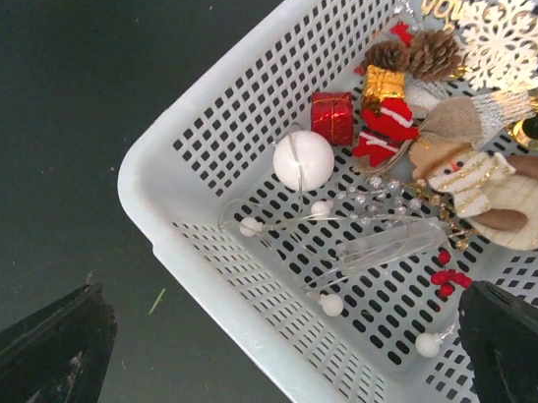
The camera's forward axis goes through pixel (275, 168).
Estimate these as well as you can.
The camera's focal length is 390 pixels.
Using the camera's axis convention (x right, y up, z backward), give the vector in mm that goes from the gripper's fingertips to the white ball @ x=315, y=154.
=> 27, 43, -195
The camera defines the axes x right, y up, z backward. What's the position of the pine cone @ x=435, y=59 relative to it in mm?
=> 136, 93, -326
